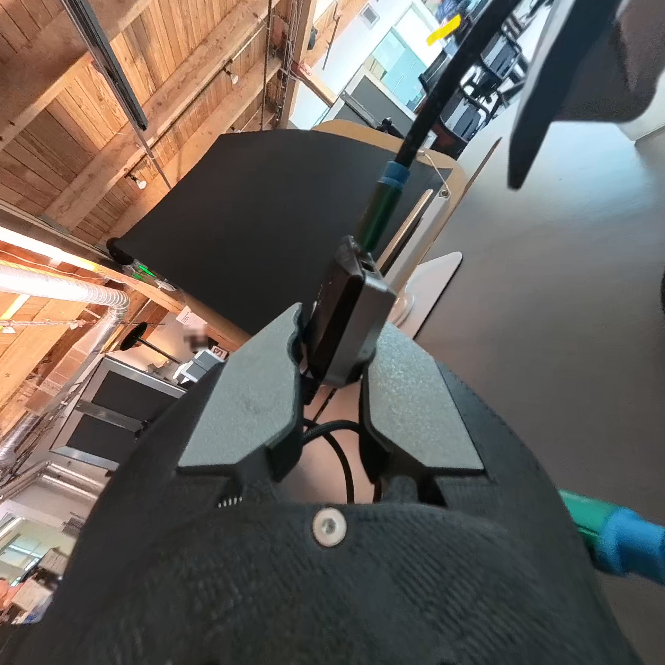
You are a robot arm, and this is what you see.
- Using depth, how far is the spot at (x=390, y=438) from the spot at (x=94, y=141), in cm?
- 464.1 cm
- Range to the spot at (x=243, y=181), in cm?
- 41.3 cm
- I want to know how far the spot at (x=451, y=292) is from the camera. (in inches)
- 14.1 in
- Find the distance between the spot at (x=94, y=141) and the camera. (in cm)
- 315.0 cm
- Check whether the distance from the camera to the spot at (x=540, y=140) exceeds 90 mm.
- yes
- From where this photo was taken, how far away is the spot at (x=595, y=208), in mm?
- 246 mm
